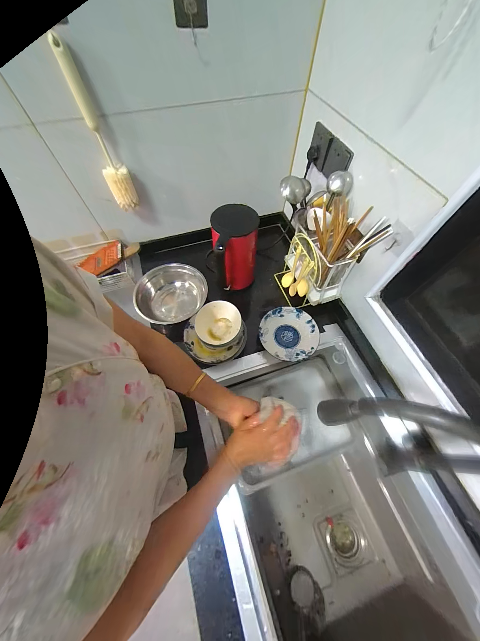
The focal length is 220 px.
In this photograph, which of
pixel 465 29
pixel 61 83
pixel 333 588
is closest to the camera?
pixel 465 29

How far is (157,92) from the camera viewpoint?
678mm

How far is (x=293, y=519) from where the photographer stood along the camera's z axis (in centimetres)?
65.6

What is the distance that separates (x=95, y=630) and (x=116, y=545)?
0.144 metres

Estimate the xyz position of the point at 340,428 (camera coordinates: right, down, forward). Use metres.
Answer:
(0.275, 0.294, 0.607)

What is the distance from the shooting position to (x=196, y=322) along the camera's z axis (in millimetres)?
678

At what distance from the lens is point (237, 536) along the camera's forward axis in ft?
1.633

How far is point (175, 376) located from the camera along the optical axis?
1.364 feet

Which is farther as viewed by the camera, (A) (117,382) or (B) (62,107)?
(B) (62,107)

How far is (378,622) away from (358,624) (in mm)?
48

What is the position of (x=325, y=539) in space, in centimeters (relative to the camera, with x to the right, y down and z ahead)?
(24.9, 63.6, 64.6)

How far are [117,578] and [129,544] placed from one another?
0.072ft

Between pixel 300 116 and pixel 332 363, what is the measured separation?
2.347ft

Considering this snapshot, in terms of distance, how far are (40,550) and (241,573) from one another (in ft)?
1.606

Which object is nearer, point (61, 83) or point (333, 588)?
point (61, 83)

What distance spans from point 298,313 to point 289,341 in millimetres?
93

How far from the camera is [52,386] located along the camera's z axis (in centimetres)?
18.3

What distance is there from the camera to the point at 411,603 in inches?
21.15

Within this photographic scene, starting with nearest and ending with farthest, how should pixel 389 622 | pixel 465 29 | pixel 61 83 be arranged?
pixel 465 29
pixel 61 83
pixel 389 622

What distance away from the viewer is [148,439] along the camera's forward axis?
0.261 meters

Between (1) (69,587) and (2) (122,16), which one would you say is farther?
(2) (122,16)

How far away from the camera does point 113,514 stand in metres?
0.201

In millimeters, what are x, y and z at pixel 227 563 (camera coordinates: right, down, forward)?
(-26, 498, 456)
